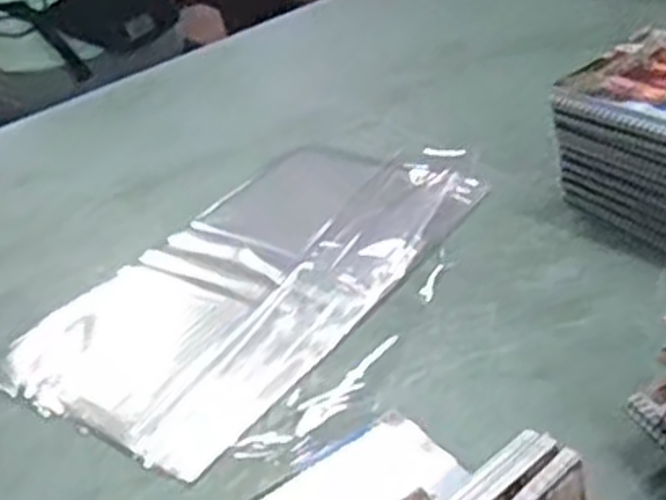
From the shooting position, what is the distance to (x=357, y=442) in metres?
0.685

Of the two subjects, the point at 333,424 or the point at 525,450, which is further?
the point at 333,424

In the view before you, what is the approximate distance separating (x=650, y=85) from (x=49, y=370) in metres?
0.545

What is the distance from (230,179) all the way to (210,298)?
23.3 cm

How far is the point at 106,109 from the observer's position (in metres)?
1.141

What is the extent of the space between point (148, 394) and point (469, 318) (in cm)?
25.3

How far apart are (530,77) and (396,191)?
11.10 inches

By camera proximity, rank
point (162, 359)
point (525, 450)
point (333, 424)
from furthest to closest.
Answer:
point (162, 359) → point (333, 424) → point (525, 450)

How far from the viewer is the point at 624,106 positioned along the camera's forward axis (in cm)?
75.6

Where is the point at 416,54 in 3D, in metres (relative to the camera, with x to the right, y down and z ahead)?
(0.107, -0.248, 1.209)

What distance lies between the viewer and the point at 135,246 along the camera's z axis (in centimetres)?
99.6

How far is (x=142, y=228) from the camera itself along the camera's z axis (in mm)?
1013

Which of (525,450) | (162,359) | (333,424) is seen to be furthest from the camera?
(162,359)

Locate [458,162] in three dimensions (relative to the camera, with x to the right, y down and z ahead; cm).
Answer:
(12.3, -8.6, 92.9)

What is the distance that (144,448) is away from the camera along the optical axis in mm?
724

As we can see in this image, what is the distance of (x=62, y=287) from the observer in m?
0.963

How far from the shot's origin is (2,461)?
73.9 centimetres

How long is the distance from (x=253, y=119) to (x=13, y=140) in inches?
10.20

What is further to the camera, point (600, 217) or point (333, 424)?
point (600, 217)

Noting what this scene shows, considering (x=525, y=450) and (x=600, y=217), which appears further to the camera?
(x=600, y=217)

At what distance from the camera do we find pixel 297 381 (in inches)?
29.55

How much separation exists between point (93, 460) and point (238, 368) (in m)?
0.119

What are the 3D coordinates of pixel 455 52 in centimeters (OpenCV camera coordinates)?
(15.6, -25.0, 120.2)
